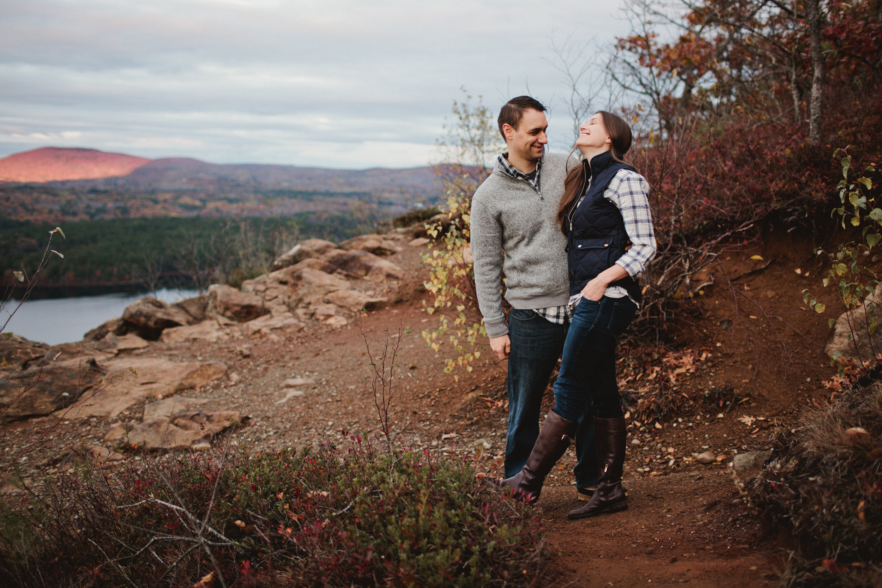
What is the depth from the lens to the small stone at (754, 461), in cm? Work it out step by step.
Opposite edges: (733, 462), (771, 456)
Physical size parallel to the image plane ~ 20.2 cm
Size in pixels = sqrt((771 - 733)**2 + (462 - 456)**2) = 38 px
Focal length ~ 480 px
Distance from the camera = focal length * physical size / size in pixels = 480 * 20.2 / 38 = 255.2 cm
